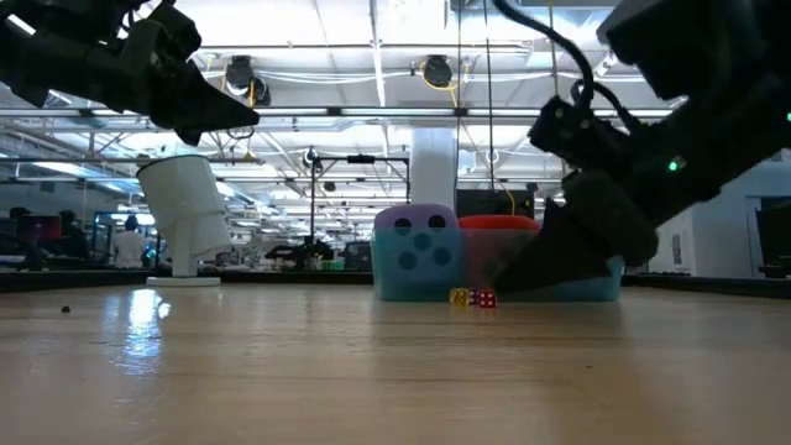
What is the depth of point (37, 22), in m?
0.386
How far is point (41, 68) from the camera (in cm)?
37.1
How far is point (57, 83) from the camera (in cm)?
38.0
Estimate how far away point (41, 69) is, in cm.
37.1
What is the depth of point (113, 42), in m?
0.382
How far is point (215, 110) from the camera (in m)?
0.405
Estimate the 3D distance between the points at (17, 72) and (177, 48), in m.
0.137
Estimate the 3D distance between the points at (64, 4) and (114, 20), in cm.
3.9
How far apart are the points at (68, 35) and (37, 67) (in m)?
0.041
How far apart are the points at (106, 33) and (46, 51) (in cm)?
6.6
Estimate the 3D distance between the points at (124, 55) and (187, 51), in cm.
12.7
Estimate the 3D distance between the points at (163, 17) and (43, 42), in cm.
10.5
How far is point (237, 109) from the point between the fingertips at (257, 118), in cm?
2.1
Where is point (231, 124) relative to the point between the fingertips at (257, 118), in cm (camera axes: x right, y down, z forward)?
-2.6, 0.7, -0.3
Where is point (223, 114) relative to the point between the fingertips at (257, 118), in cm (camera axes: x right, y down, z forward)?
-2.8, 0.1, -2.0
